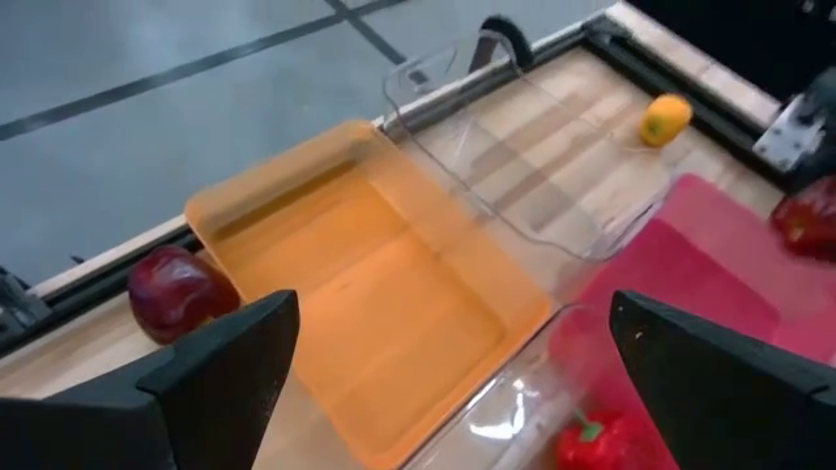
Operator: side-to-side offset of the dark red apple at pixel (180,293) from fingertips
Round it.
Robot: left by 7 inches
Operator: How far must the jaws travel forward to reach the level of the dark red apple at pixel (180,293)? Round it.
Robot: 7 inches
Operator: If I'm the end effector, what's the offset to the red pepper at pixel (605,443) from my fingertips? Round it.
Robot: right by 5 inches, then down by 7 inches, then forward by 5 inches
